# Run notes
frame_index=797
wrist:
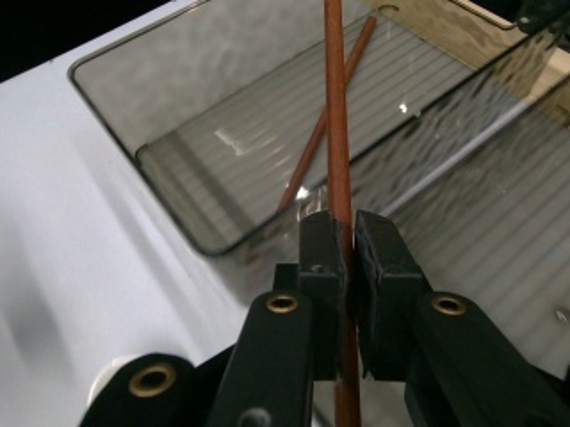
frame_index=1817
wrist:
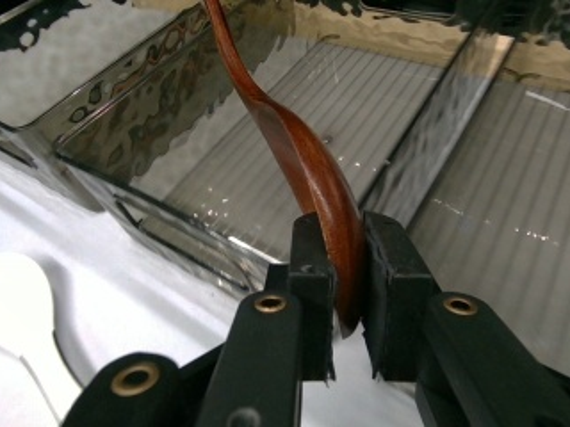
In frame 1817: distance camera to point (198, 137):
277 millimeters
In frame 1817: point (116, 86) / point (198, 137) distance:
60 millimeters
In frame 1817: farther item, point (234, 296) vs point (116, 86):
Point (116, 86)
